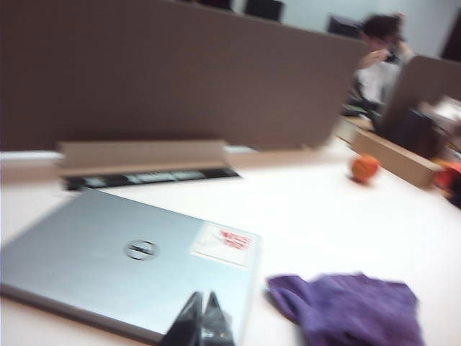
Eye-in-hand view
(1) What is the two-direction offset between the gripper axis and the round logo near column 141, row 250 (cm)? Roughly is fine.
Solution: left by 13 centimeters, then down by 24 centimeters
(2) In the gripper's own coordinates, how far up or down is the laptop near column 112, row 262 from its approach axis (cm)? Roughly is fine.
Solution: down by 23 centimeters
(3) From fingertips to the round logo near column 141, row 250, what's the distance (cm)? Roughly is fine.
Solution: roughly 40 centimeters
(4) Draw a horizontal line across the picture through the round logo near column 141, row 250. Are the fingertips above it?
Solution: no
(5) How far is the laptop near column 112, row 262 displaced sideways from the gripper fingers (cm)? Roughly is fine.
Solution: left by 16 centimeters
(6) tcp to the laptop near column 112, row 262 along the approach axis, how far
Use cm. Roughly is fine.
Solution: roughly 26 centimeters
